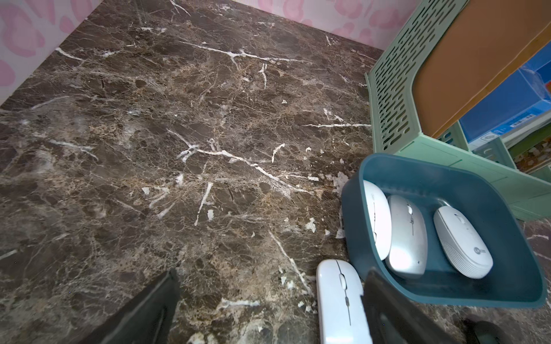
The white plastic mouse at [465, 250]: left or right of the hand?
Right
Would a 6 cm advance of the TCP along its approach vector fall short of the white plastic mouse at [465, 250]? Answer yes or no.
Yes
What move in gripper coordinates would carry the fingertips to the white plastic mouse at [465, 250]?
Right by 27.4 cm, down by 12.5 cm and forward by 13.0 cm
